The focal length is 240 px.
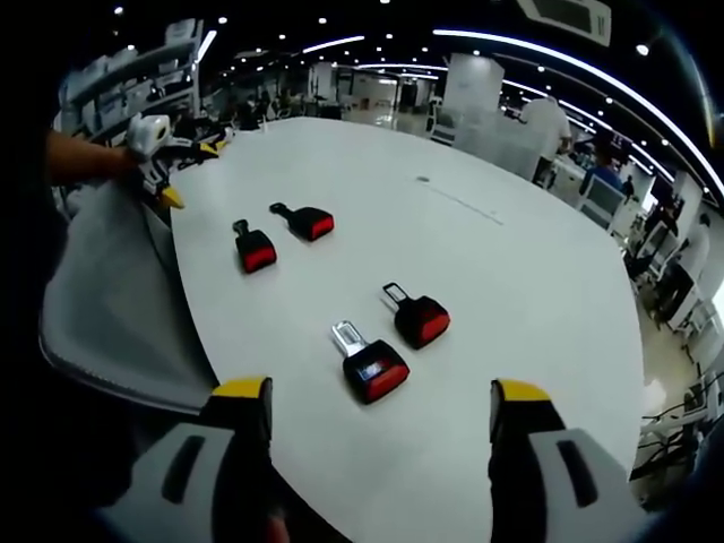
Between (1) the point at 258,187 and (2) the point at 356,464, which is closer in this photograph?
(2) the point at 356,464

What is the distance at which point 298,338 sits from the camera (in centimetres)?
24.1

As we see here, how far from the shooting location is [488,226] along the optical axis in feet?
1.51

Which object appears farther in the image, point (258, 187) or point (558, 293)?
point (258, 187)

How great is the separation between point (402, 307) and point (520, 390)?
19.1cm

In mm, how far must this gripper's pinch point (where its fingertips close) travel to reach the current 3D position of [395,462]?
103

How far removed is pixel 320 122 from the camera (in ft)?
4.39

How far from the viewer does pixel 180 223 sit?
1.270 ft

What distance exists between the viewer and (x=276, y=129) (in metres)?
1.16

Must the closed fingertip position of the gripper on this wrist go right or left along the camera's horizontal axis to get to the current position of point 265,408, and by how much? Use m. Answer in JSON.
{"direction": "left", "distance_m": 0.042}

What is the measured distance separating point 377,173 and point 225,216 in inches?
15.85

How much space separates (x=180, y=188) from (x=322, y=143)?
58.6cm

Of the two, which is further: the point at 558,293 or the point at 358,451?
the point at 558,293

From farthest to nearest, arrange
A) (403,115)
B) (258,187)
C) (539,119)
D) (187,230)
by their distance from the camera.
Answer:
1. (403,115)
2. (539,119)
3. (258,187)
4. (187,230)

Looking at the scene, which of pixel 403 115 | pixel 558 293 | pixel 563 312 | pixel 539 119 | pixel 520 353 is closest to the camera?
pixel 520 353

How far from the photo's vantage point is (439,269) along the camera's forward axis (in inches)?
13.40

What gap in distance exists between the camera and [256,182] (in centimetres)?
53.3

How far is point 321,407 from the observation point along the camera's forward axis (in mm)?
192

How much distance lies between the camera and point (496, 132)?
880 millimetres

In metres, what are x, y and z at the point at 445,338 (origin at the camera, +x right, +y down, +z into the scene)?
(0.086, 0.069, 0.257)

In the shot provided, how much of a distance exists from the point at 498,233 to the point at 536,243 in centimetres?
11.0

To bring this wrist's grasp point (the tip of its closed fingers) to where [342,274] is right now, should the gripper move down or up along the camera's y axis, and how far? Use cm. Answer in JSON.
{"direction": "up", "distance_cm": 6.6}

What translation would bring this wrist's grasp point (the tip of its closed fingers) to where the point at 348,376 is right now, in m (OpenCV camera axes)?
(-0.022, 0.027, 0.077)

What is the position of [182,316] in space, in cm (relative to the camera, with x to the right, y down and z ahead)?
(-25.7, 5.3, 25.5)

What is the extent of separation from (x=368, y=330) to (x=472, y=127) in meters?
1.19

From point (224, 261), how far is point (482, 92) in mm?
4873

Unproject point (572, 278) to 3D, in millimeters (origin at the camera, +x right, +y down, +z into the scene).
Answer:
(428, 3, 369)
